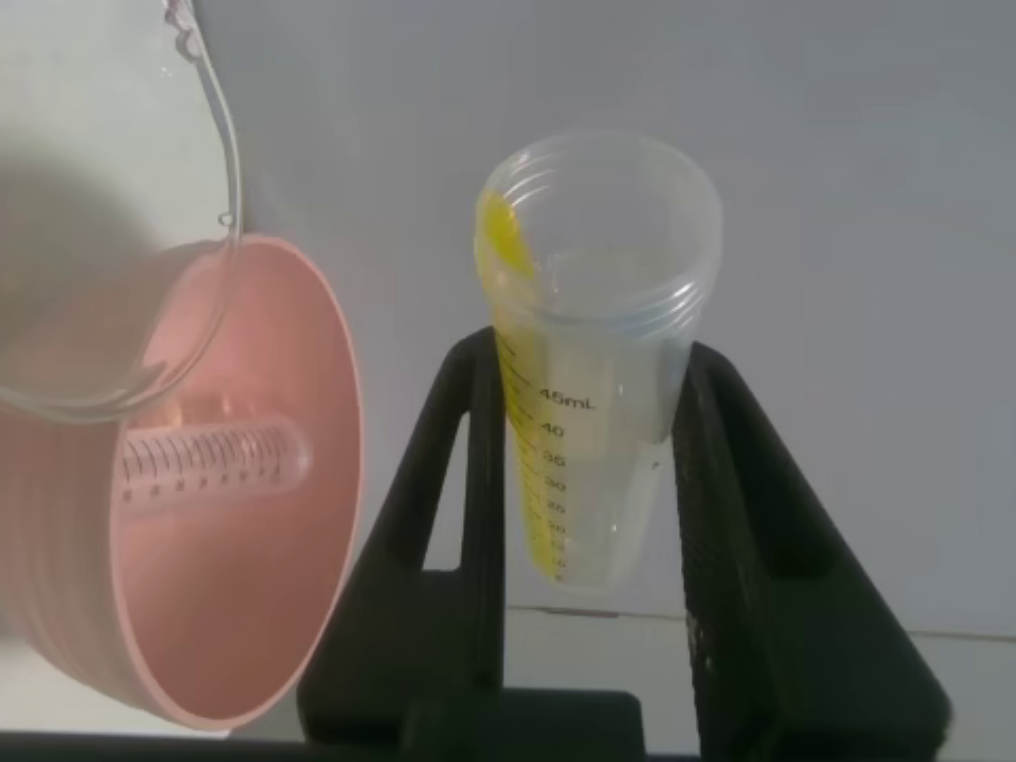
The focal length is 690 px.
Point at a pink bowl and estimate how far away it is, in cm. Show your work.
Position in the image: (174, 602)
Opposite edges: (20, 632), (359, 404)
Size in the image = √((359 − 20)² + (632 − 404)²) = 409 px
Actual size ≈ 13.6 cm
Depth = focal length × actual size ÷ size in the image = 690 × 13.6 ÷ 409 = 22.9 cm
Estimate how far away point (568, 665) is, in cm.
41.6
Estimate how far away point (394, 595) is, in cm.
7.6
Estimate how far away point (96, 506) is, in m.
0.147
